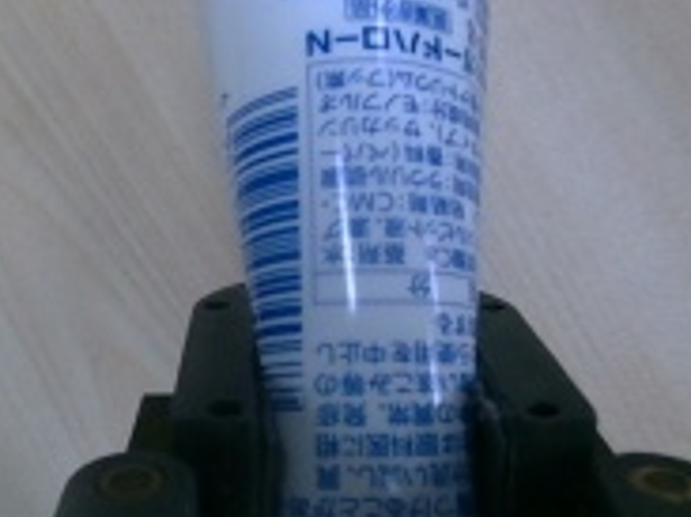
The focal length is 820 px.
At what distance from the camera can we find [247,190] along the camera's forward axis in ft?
0.300

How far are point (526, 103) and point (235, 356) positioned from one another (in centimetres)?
9.8

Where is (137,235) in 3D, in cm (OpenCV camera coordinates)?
(-4.3, -0.5, 16.5)

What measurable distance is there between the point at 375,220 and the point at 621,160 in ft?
0.308

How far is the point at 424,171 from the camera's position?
0.289ft

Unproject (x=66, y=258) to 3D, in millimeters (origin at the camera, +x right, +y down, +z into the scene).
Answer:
(-58, 0, 166)

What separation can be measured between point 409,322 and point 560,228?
0.089 metres

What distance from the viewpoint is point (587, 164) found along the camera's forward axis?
0.165m

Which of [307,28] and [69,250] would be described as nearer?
[307,28]

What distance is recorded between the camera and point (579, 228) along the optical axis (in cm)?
16.6

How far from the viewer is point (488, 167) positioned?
16.5 centimetres

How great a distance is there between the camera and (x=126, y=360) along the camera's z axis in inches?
6.60

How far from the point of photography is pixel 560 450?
0.078m

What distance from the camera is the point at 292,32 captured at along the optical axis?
0.290 feet

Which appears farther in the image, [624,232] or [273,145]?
[624,232]

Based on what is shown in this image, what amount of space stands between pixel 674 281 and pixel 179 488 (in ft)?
0.415

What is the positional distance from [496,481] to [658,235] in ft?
0.331

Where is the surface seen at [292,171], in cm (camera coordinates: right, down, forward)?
(-0.6, -0.9, 8.8)

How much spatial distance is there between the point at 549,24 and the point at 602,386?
72 mm

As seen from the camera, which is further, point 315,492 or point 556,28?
point 556,28

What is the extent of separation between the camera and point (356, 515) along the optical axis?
0.270ft
